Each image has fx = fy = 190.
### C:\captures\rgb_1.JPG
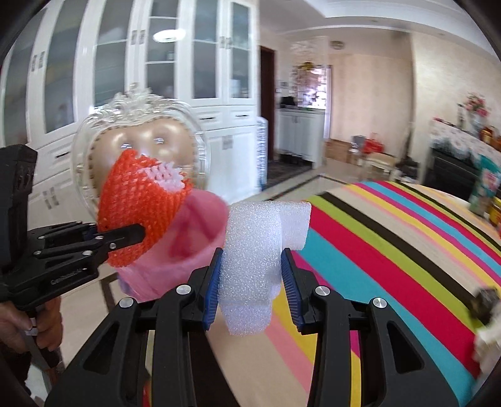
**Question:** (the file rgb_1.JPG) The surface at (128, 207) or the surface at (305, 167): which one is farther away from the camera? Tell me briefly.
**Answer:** The surface at (305, 167), I'd say.

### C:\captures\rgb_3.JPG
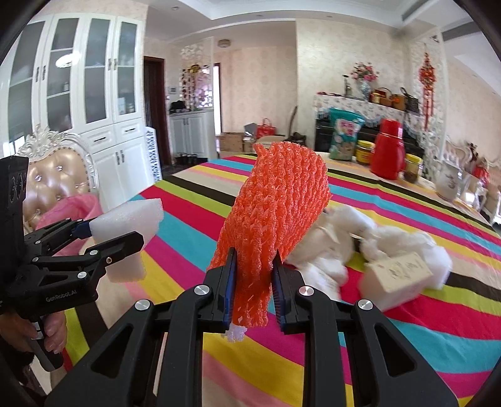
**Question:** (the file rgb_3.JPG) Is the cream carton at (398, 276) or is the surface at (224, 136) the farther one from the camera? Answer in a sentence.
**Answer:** It would be the surface at (224, 136).

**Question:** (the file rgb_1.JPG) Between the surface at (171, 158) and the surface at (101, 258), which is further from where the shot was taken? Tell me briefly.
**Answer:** the surface at (171, 158)

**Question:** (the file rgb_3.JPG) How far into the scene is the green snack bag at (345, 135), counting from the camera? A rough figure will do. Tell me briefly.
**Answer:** Looks like 72 centimetres.

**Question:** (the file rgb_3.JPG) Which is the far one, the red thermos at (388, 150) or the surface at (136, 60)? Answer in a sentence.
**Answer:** The surface at (136, 60) is further away.

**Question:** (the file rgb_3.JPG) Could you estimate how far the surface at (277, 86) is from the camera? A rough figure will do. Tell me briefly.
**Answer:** About 340 centimetres.

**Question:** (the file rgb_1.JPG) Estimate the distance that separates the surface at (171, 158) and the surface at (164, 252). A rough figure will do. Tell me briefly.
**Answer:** About 37 centimetres, straight-line.

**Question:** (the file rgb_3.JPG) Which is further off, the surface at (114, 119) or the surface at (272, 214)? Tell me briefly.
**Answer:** The surface at (114, 119), by depth.

